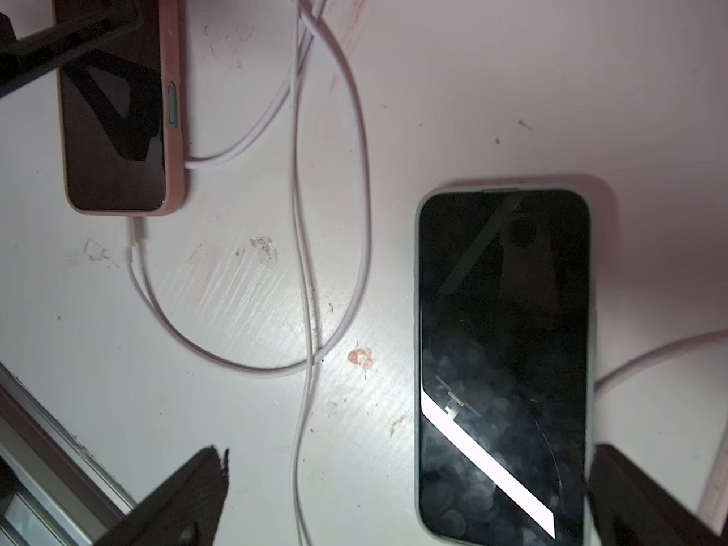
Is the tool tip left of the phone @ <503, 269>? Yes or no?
yes
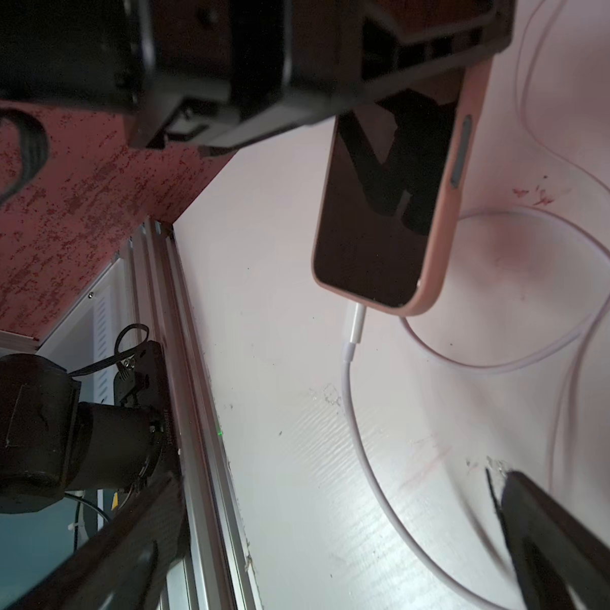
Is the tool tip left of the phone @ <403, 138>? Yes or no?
yes
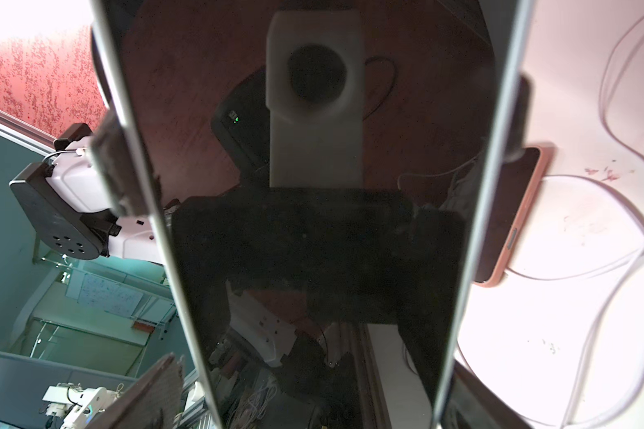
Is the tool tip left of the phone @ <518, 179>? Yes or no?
yes
